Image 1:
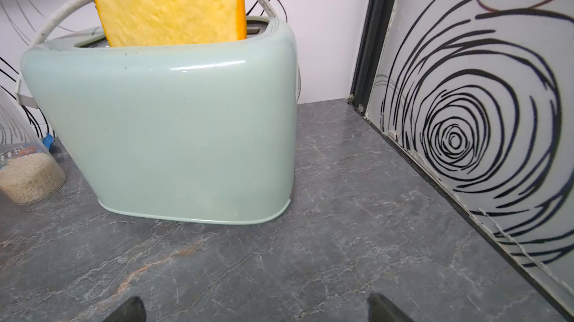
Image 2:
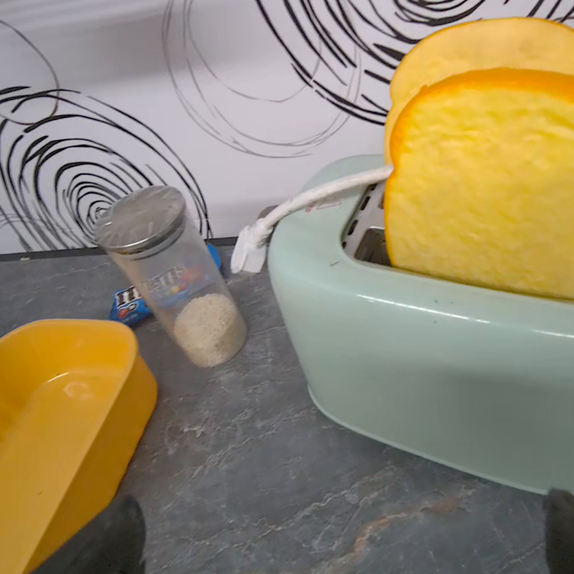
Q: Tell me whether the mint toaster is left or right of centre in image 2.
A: Right.
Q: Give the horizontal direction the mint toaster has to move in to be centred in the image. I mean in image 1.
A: Right.
